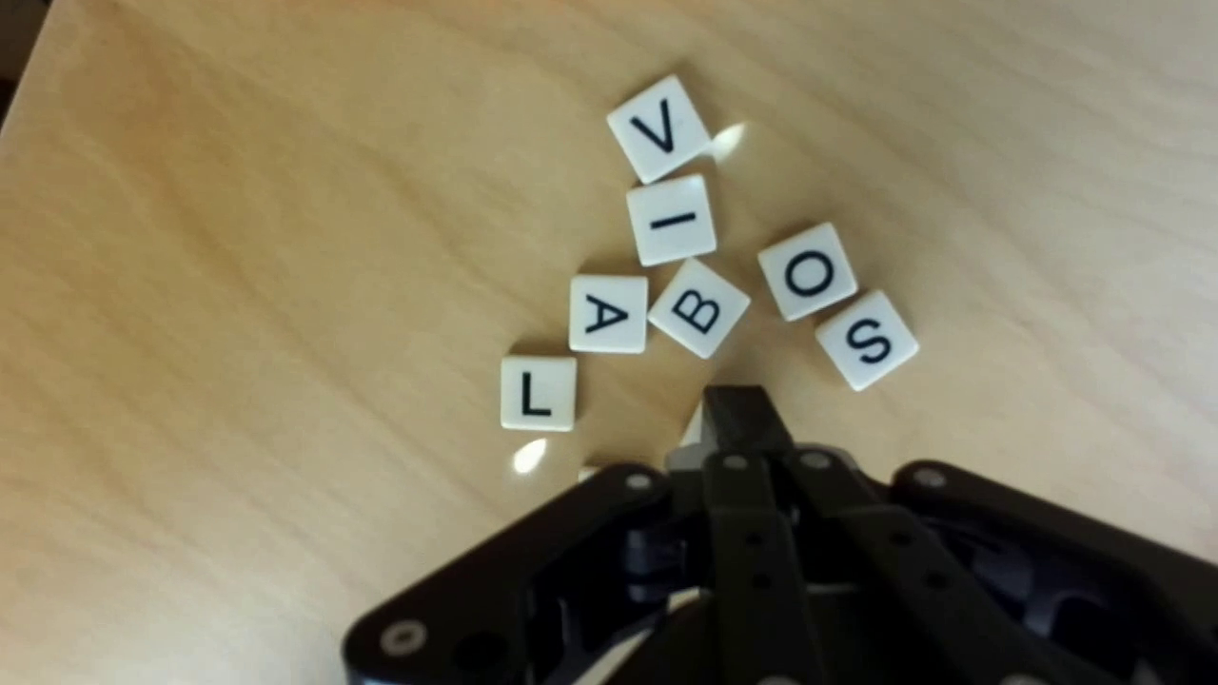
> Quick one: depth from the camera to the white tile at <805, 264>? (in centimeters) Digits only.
16.6
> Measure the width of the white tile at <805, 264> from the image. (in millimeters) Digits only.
19
